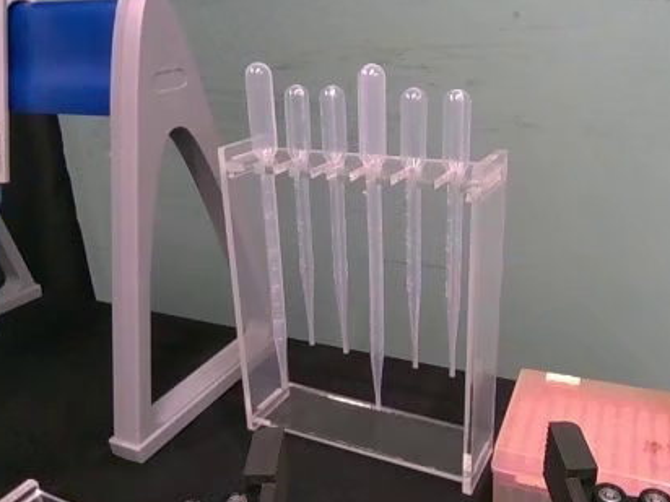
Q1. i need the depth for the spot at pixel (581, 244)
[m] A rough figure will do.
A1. 0.70 m

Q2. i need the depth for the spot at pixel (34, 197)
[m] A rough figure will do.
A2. 0.90 m

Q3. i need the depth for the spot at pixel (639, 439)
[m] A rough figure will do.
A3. 0.31 m

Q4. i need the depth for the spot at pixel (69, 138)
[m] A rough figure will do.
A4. 0.97 m

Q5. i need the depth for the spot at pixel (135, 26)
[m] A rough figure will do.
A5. 0.36 m

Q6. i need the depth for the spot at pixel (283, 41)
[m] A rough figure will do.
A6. 0.77 m

